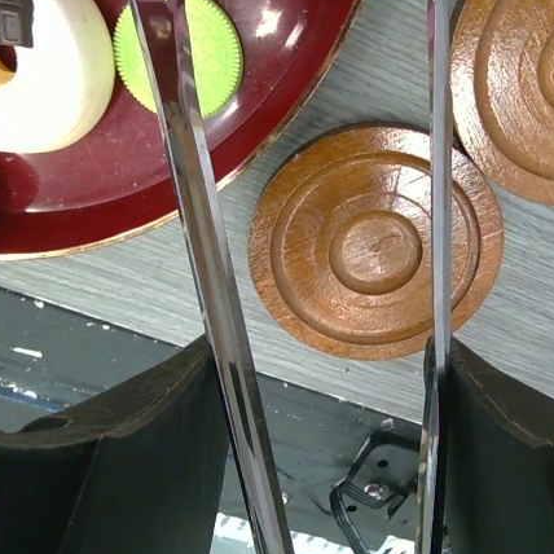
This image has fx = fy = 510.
Which half of the picture (left or right) would you mask so that the white donut at (x=38, y=109) disappears? Answer: left
With pixel columns counted from the left edge, is the centre column minus the red tray at (x=96, y=193)'s column negative or positive? Answer: positive
